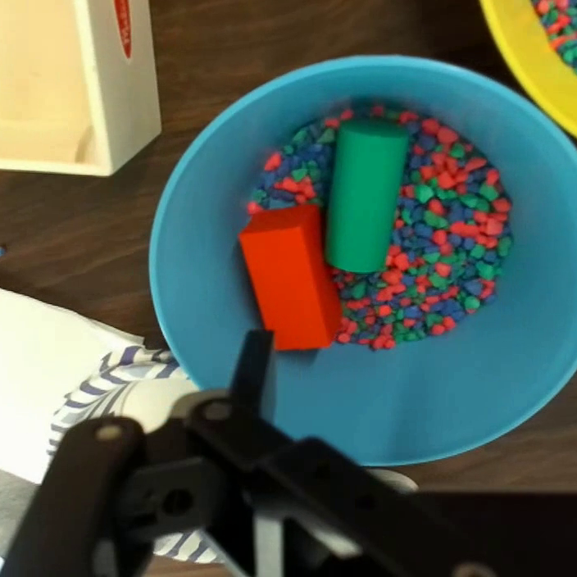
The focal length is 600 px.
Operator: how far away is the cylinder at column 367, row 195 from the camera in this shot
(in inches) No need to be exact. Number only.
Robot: 10
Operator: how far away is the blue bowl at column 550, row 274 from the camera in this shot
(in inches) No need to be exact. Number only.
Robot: 10
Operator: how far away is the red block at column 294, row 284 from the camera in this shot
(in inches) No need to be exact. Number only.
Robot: 10
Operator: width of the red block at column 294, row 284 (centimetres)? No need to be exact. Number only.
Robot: 4
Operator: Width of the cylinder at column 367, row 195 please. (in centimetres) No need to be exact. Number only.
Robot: 3
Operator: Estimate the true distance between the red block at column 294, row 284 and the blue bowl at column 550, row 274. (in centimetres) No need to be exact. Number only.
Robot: 11
